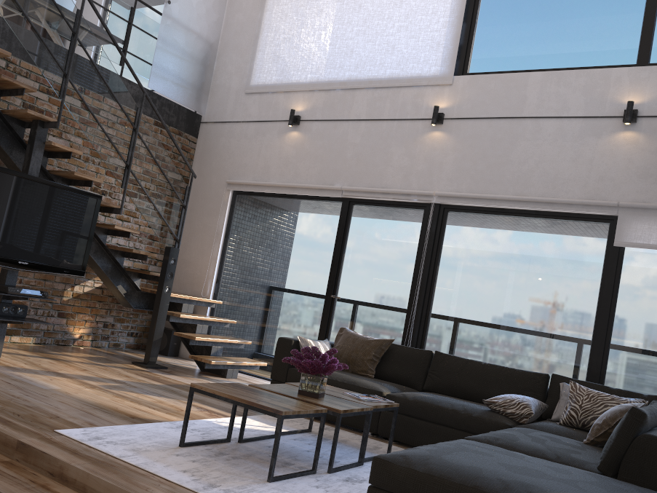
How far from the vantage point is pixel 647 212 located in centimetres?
517

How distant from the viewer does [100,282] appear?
7.02 meters

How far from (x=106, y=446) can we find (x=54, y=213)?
2.82 metres

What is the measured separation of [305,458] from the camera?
12.2 feet

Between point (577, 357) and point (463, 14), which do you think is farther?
point (463, 14)

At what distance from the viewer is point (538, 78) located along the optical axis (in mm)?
5850

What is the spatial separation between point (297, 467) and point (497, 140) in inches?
146

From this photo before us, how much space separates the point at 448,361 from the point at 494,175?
178 cm

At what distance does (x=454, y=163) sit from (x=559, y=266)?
54.0 inches

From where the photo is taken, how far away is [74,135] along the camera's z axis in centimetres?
660

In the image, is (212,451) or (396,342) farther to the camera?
(396,342)

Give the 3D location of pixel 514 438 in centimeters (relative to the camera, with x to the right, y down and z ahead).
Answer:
(101, 104, 348)

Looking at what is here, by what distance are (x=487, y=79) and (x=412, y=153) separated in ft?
3.18

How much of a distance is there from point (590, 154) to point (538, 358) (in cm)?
178

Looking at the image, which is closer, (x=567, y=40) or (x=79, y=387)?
(x=79, y=387)

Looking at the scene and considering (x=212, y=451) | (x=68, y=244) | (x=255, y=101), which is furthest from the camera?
(x=255, y=101)

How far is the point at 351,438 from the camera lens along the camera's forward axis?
454 centimetres

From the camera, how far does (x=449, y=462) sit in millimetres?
2548

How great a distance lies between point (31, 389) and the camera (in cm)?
426

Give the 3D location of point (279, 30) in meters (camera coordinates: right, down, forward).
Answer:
(-0.58, -2.52, 7.60)

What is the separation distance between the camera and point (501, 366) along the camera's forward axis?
202 inches

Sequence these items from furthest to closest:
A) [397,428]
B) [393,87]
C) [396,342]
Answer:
[393,87] → [396,342] → [397,428]

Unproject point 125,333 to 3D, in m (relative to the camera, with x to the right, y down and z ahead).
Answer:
(-2.34, 1.01, 7.38)
